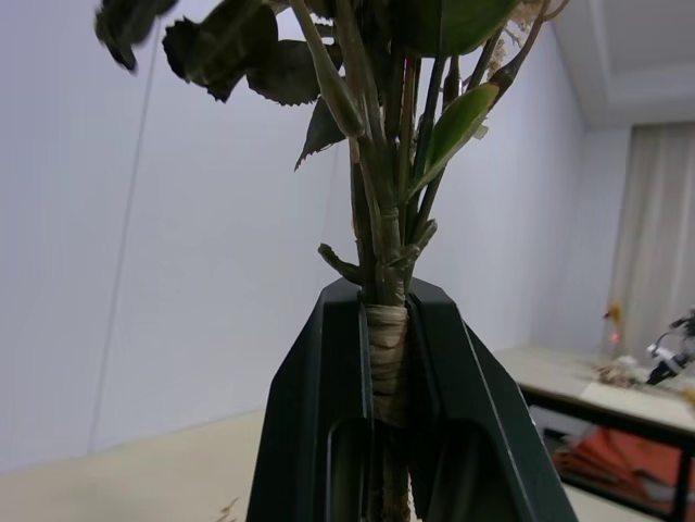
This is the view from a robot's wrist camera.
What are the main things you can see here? Bundled stems, black gripper, tables, curtain
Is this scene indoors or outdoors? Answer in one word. Indoors
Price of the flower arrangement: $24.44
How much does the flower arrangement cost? The flower arrangement costs $24.44.
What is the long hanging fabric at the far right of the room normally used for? Covering a window
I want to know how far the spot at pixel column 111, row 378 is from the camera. 51.2 cm
